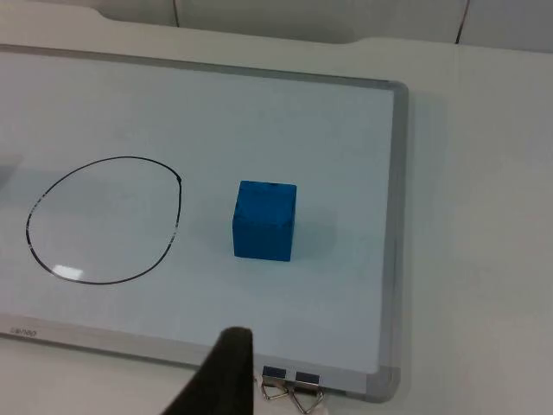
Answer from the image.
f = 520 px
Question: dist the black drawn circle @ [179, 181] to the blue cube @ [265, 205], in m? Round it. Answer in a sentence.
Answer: The segment joining the black drawn circle @ [179, 181] and the blue cube @ [265, 205] has a length of 0.13 meters.

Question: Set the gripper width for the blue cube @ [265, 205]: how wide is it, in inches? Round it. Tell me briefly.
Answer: The breadth of the blue cube @ [265, 205] is about 2 inches.

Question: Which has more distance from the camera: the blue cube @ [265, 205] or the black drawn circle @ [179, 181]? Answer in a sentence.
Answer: Out of the black drawn circle @ [179, 181] and the blue cube @ [265, 205], the one further from the camera is the black drawn circle.

